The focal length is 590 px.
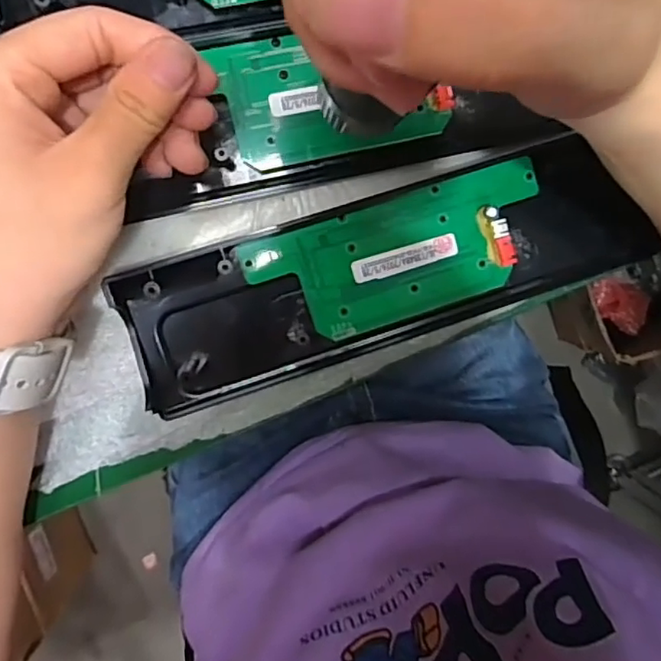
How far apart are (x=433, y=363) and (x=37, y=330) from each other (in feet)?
0.984

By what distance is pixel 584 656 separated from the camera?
224mm

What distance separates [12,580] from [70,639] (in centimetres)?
99.4

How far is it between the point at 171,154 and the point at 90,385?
0.373 feet

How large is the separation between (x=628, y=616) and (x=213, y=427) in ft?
0.621

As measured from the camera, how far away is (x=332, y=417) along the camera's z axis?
46.6 centimetres

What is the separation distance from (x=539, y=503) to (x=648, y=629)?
9.1cm

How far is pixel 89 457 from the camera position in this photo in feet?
0.919

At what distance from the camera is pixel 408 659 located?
0.876 ft

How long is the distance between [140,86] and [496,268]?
0.165 metres

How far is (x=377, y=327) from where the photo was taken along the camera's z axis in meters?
0.270

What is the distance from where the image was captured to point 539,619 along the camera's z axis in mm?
241

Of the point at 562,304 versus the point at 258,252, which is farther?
the point at 562,304

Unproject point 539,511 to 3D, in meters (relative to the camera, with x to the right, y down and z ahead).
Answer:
(0.109, 0.092, 0.308)

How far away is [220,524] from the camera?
0.442 m

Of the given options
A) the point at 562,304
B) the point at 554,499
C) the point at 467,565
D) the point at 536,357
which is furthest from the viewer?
the point at 562,304

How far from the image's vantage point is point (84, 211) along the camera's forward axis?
0.632ft

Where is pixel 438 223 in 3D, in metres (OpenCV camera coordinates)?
(0.049, -0.049, 0.262)

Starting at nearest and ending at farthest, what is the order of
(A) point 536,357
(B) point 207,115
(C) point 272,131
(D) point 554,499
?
(B) point 207,115, (C) point 272,131, (D) point 554,499, (A) point 536,357

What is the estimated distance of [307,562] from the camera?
334 mm

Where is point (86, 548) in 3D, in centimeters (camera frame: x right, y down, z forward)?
(-41.8, 37.1, 109.8)

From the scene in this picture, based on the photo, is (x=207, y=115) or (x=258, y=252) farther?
(x=258, y=252)

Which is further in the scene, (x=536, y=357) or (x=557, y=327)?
(x=557, y=327)
